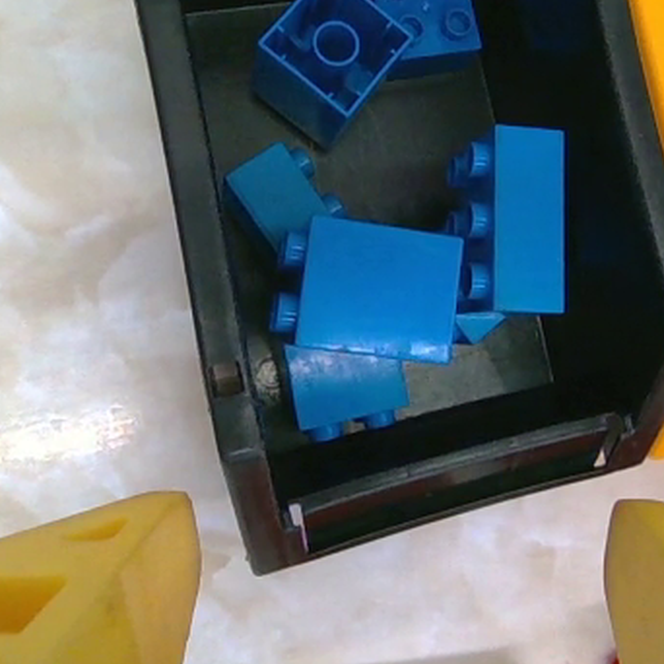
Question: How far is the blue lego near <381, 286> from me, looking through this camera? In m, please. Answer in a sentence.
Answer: The blue lego near <381, 286> appears at a camera distance of 0.184 meters.

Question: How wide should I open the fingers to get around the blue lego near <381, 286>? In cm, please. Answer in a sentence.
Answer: A gripper closing on the blue lego near <381, 286> needs an opening of about 3.8 centimeters.

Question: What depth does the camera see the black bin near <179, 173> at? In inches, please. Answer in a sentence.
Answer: From the lens, the black bin near <179, 173> is about 6.5 inches away.

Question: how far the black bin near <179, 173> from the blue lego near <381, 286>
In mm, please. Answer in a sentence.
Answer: Taking depth into account, the black bin near <179, 173> and the blue lego near <381, 286> are 54 millimeters apart.

